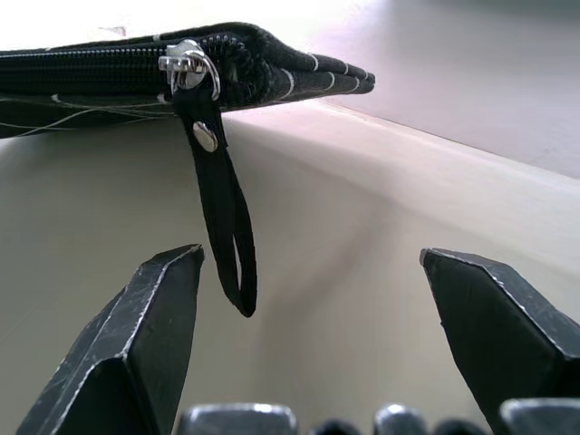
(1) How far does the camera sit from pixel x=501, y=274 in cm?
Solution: around 7.3 centimetres
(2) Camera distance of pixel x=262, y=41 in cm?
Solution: around 7.1 centimetres
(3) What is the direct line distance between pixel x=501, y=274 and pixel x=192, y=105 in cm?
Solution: around 7.1 centimetres
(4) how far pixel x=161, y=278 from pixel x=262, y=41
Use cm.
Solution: around 5.2 centimetres
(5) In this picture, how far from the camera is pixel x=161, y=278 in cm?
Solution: around 7.2 centimetres
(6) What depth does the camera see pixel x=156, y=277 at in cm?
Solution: around 7.2 centimetres
